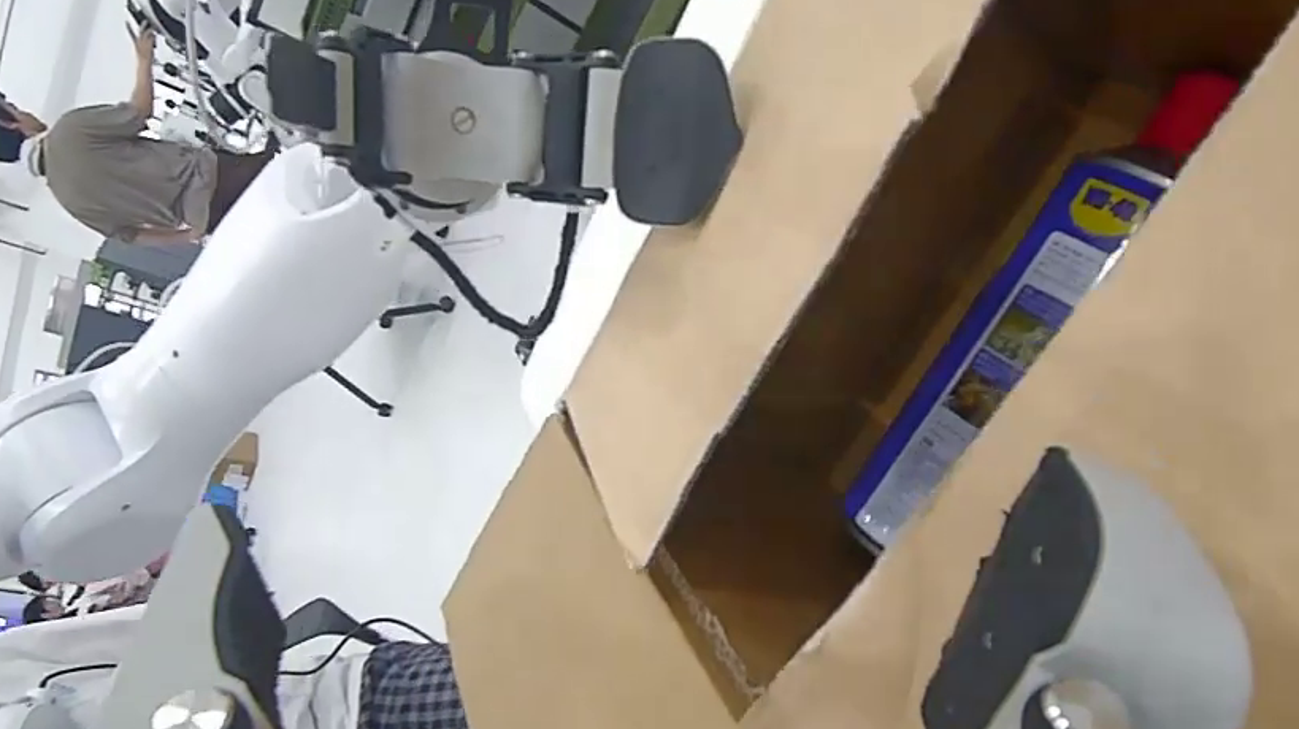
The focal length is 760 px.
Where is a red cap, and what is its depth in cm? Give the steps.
Pixel: (1199, 94)
Endpoints: (1163, 151), (1215, 73)
Size in the image = √((1215 - 1163)² + (151 - 73)²) = 94 px
Real size ≈ 3.1 cm
Depth = focal length · real size / size in the image = 760 · 3.1 / 94 = 25.1 cm
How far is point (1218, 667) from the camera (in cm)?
7.3
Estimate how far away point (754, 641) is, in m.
0.23
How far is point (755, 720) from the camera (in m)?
0.19
